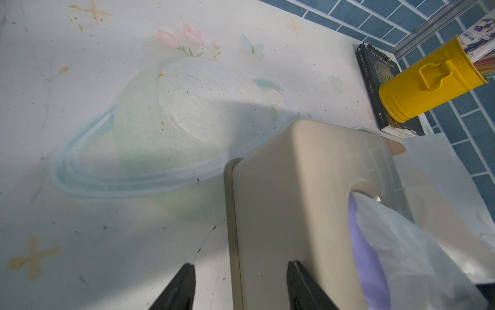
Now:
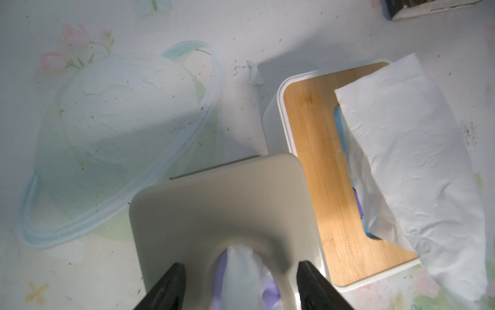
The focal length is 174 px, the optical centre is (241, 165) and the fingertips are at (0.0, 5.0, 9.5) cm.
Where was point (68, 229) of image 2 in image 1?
[121, 183]
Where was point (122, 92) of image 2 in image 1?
[217, 87]
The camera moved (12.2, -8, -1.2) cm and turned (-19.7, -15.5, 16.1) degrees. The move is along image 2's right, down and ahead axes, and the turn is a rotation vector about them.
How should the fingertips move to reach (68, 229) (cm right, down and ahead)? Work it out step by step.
Same point in image 1: (121, 183)
Lens distortion: small
Corrected for the turn = (121, 183) rotated by (19.7, 15.5, -16.1) degrees = (181, 147)
Disparity in x = 181 − 68 = 113 px
Pixels from centre = 181 − 241 = -60 px
Depth = (focal length × move right − pixels from centre × move ahead) ÷ disparity = (174 × 12.2 − (-60) × (-1.2)) ÷ 113 = (2122.8 − 72) ÷ 113 = 2050.8 ÷ 113 = 18.1 cm
Right of the camera ≈ -18.1 cm
Down from the camera ≈ 6.1 cm
From the fingertips = (right, down, depth) − fingertips = (-18.1, 6.1, 18.1) − (0.0, 5.0, 9.5) = (-18.1, 1.1, 8.6) cm
Between the fingers? no
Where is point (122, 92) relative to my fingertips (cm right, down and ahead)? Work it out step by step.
Same point in image 1: (217, 87)
Lens distortion: small
Corrected for the turn = (217, 87) rotated by (19.7, 15.5, -16.1) degrees = (229, 8)
Disparity in x = 229 − 122 = 107 px
Pixels from centre = 229 − 241 = -12 px
Depth = (focal length × move right − pixels from centre × move ahead) ÷ disparity = (174 × 12.2 − (-12) × (-1.2)) ÷ 107 = (2122.8 − 14.4) ÷ 107 = 2108.4 ÷ 107 = 19.7 cm
Right of the camera ≈ -13.5 cm
Down from the camera ≈ -7.9 cm
From the fingertips = (right, down, depth) − fingertips = (-13.5, -7.9, 19.7) − (0.0, 5.0, 9.5) = (-13.5, -12.9, 10.2) cm
Between the fingers? no
